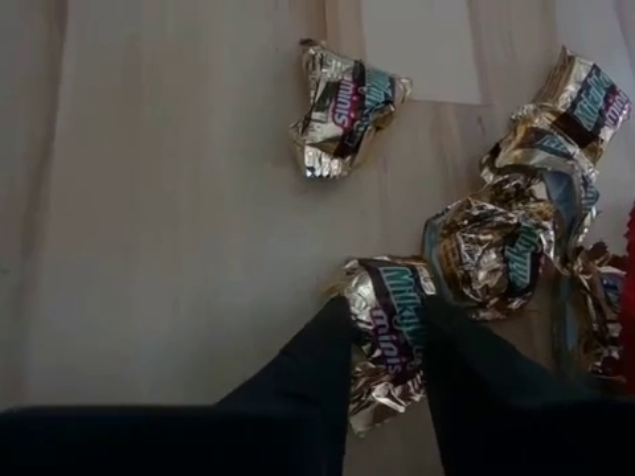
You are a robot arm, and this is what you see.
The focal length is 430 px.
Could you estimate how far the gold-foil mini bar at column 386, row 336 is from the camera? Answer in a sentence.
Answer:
The depth of the gold-foil mini bar at column 386, row 336 is 4.2 in.
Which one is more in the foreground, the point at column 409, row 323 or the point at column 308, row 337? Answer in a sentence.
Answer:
Of the point at column 409, row 323 and the point at column 308, row 337, the camera is closer to the point at column 308, row 337.
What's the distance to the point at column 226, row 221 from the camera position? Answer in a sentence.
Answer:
The point at column 226, row 221 sits 4.8 in from the camera.
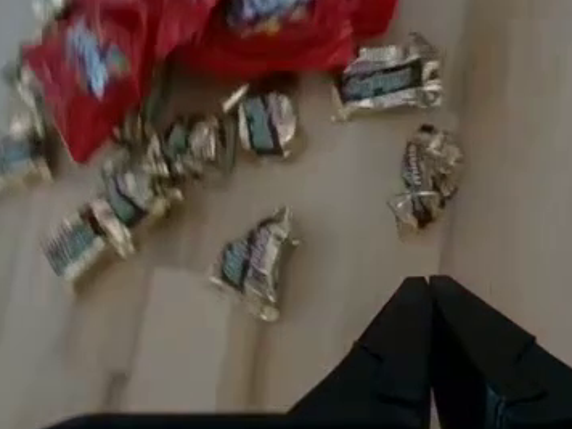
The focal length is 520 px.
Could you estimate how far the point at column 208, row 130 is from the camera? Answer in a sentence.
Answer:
The depth of the point at column 208, row 130 is 9.7 in.
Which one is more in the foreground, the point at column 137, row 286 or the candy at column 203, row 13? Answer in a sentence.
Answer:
Of the point at column 137, row 286 and the candy at column 203, row 13, the camera is closer to the candy at column 203, row 13.
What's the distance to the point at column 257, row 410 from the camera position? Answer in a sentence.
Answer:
The point at column 257, row 410 sits 9.4 in from the camera.
